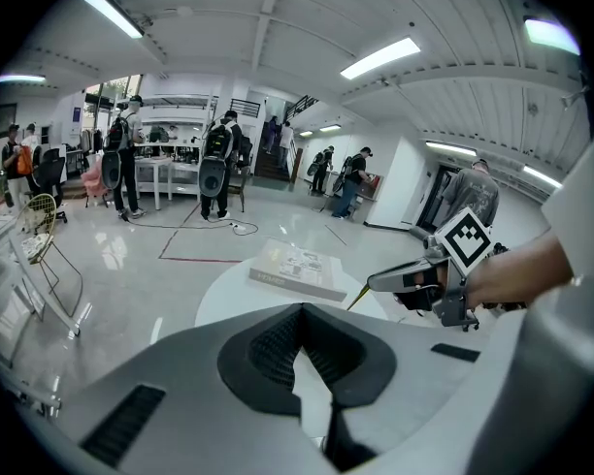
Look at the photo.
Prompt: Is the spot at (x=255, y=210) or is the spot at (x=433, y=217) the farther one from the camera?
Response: The spot at (x=433, y=217) is the more distant one.

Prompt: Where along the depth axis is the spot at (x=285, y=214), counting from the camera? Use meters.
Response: I'd estimate 2.82 meters.

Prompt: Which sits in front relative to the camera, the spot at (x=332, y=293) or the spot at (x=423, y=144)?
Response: The spot at (x=332, y=293), by the look of it.

